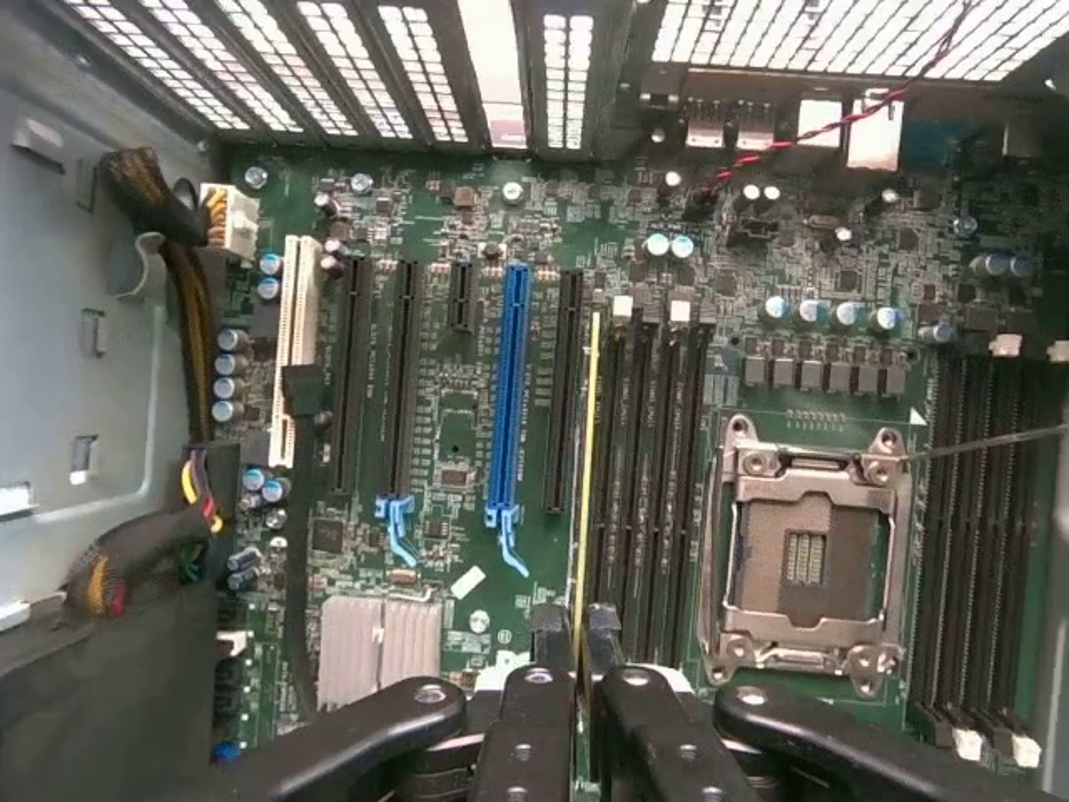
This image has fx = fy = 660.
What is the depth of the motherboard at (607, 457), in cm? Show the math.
Physical size ≈ 30.8 cm
Opposite edges: (243, 448), (1050, 469)
Size in pixels = sqrt((1050 - 243)^2 + (469 - 448)^2) = 807 px
Distance = focal length * physical size / size in pixels = 660 * 30.8 / 807 = 25.2 cm
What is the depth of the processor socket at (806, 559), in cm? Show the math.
Physical size ≈ 8.3 cm
Opposite edges: (796, 670), (816, 449)
Size in pixels = sqrt((816 - 796)^2 + (670 - 449)^2) = 222 px
Distance = focal length * physical size / size in pixels = 660 * 8.3 / 222 = 24.7 cm
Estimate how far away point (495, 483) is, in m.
0.245
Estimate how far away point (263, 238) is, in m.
0.256
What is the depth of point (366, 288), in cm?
24.9
